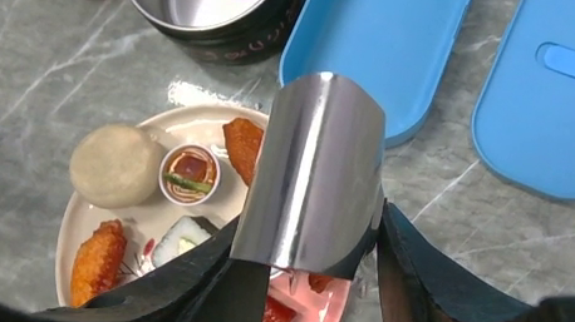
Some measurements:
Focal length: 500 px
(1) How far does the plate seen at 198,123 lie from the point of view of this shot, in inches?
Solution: 14.1 in.
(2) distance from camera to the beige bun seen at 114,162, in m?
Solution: 0.322 m.
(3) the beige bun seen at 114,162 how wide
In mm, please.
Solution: 57 mm.
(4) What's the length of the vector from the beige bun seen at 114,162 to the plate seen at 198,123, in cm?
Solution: 6.4 cm.
